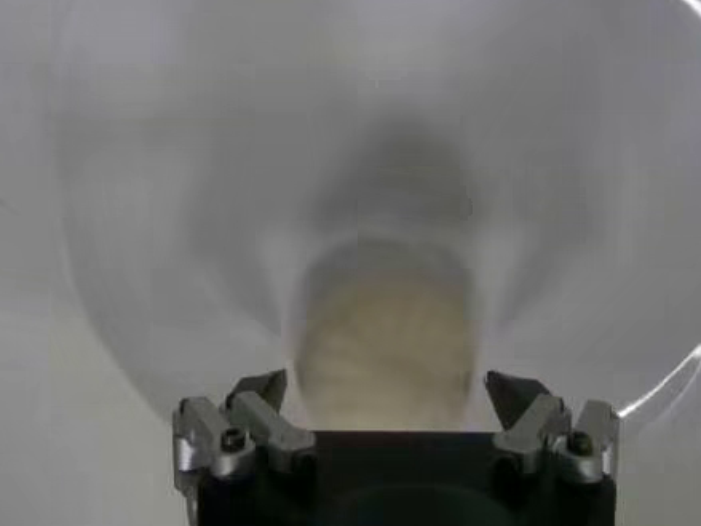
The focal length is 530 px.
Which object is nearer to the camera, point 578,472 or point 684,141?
point 578,472

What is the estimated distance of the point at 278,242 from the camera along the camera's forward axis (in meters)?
0.250

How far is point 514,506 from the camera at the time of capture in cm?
13.5

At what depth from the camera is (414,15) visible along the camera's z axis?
23.9 cm

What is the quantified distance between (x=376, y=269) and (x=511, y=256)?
6.6 cm

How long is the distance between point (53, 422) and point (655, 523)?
30.8cm

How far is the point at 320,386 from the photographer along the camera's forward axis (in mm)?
258

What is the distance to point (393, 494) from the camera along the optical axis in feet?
0.449

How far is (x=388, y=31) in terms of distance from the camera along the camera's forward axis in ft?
0.788

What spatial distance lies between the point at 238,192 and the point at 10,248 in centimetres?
11.0

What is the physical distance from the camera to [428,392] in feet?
0.841

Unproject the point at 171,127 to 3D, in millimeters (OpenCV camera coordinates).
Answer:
(-81, -61, 240)

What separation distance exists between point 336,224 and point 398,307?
0.049 metres

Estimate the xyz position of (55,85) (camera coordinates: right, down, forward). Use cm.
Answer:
(-13.5, -8.1, 24.4)

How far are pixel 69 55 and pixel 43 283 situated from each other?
106 mm

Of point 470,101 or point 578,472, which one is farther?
point 470,101

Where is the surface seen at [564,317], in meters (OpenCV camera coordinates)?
(0.105, 0.027, 0.257)

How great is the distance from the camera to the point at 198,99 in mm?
240

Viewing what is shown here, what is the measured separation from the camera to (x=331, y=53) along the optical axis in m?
0.241

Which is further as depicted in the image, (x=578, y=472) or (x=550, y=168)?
(x=550, y=168)
